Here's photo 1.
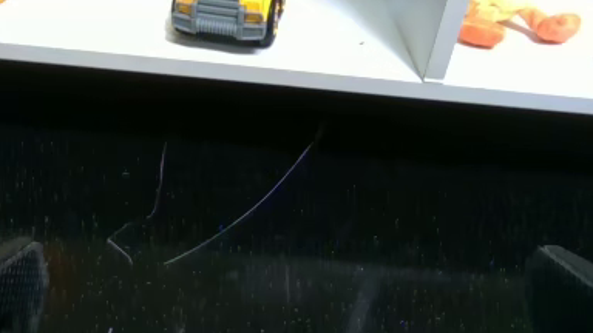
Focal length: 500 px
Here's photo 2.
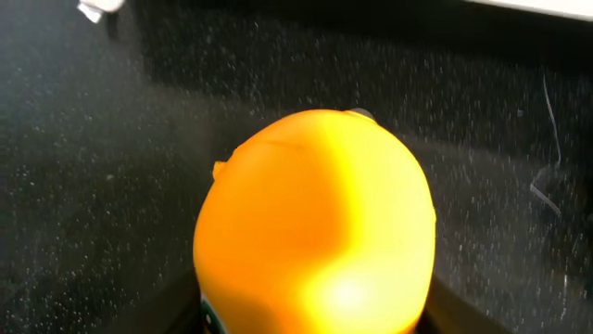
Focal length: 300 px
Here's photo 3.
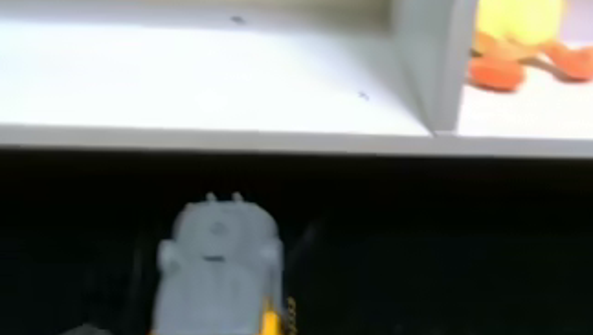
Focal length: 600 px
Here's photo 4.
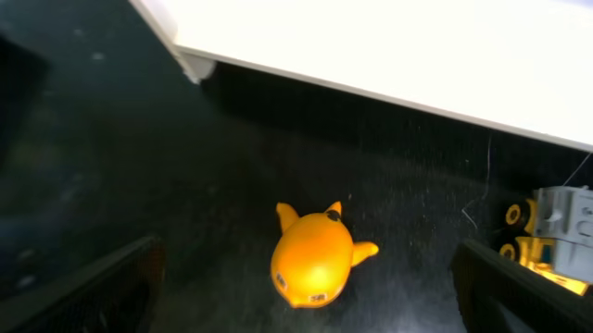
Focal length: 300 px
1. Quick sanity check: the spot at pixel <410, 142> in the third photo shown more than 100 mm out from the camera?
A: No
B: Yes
B
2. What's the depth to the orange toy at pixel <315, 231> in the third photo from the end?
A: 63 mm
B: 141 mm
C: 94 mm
A
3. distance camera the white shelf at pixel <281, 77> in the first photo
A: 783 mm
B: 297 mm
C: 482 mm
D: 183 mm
B
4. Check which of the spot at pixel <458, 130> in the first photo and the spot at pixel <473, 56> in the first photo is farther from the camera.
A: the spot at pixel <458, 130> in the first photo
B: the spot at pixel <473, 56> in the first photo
A
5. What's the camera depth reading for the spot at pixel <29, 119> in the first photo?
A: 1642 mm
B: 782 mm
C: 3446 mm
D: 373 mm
D
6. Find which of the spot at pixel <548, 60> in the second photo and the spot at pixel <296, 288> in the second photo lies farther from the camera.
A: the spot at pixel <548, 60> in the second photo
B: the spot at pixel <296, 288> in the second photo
A
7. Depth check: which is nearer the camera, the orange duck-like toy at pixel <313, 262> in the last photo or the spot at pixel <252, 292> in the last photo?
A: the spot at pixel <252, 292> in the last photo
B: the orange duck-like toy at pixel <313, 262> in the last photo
B
